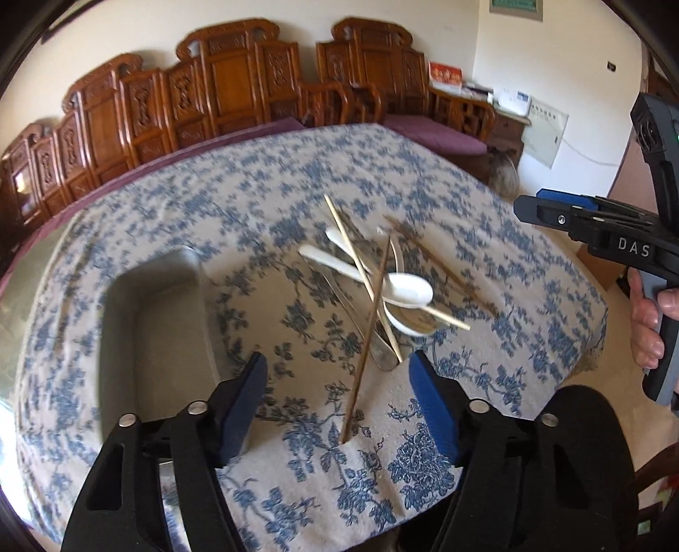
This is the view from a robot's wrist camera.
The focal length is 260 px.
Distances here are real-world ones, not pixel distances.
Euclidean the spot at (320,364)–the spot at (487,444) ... 0.179m
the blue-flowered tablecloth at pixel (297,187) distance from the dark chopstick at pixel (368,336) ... 0.303m
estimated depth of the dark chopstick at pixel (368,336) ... 0.237m
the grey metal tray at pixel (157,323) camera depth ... 0.241m
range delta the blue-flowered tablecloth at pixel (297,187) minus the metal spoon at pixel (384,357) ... 0.196m
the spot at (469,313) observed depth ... 0.261m
